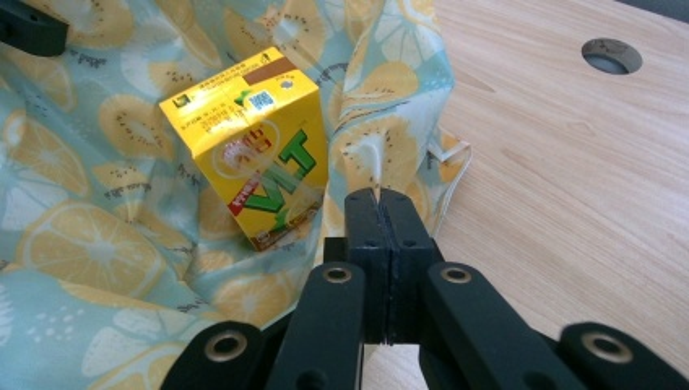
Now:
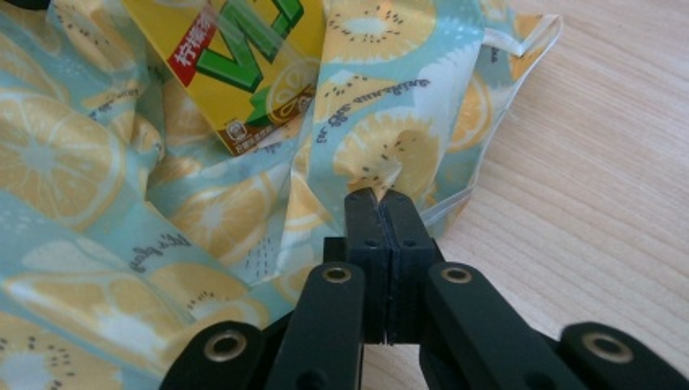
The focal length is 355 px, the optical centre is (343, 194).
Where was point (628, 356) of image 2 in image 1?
on the gripper
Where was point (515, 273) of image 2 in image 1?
hidden
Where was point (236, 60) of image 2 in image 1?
[269, 197]
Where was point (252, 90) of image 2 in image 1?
[277, 211]
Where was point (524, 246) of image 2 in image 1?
hidden
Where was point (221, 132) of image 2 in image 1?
[252, 238]
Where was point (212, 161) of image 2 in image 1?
[242, 256]
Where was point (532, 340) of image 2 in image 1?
on the gripper
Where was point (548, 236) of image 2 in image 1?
hidden
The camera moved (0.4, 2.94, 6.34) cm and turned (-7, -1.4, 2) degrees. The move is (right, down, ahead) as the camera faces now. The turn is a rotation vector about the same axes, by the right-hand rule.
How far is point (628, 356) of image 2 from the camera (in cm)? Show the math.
Match in image 1: it moves with the camera, so can't triangulate
Estimated depth ~ 5.2 cm
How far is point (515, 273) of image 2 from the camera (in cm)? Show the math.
Match in image 1: hidden, so can't triangulate
Estimated depth ~ 14.6 cm
